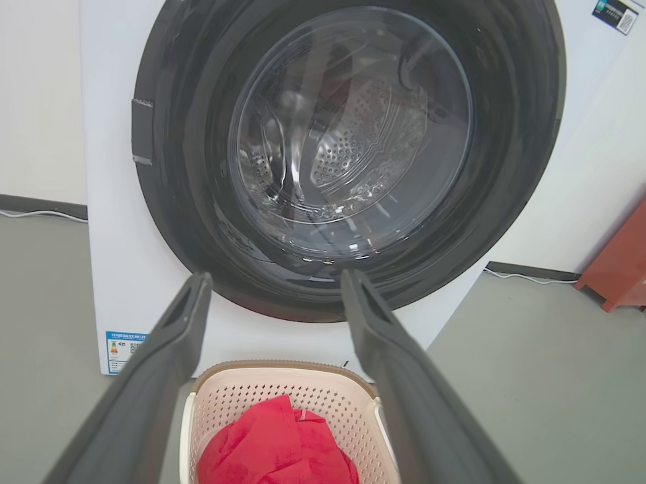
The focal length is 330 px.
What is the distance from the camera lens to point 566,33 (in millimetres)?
376

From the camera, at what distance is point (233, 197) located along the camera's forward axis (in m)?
0.380

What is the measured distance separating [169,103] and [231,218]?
5.72 inches

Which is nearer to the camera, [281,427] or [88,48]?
[88,48]

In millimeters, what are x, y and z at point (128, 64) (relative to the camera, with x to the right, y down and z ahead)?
(-177, -163, 271)

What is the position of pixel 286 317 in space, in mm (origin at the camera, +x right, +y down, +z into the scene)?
(-54, 109, 473)

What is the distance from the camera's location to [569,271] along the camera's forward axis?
52.70 inches

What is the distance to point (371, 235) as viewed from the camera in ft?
1.520

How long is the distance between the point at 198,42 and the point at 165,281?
0.292m

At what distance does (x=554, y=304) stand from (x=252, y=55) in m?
1.230

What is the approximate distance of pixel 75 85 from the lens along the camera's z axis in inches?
26.57

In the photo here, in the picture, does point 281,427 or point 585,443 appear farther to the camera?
point 585,443

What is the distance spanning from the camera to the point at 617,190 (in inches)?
44.68

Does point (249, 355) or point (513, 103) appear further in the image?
point (249, 355)

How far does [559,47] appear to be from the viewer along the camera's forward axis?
34.6 centimetres

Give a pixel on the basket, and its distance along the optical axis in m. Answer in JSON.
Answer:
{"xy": [255, 397], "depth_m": 0.482}

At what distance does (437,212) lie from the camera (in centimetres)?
45.0

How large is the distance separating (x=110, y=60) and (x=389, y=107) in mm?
298
